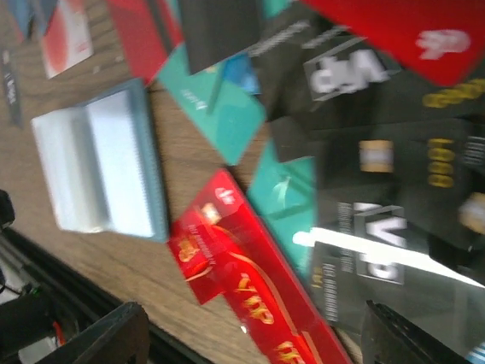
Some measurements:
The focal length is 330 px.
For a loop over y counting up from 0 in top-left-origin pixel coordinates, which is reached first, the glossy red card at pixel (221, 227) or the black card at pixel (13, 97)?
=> The black card
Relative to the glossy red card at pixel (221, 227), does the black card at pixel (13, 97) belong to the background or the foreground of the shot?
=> The background
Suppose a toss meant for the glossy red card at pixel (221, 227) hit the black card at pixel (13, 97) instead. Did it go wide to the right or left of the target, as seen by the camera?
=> Left
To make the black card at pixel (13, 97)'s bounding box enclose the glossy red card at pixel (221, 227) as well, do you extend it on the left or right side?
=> Right
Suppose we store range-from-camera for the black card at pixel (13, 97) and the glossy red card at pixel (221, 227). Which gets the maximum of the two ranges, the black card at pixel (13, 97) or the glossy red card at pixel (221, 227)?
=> The black card
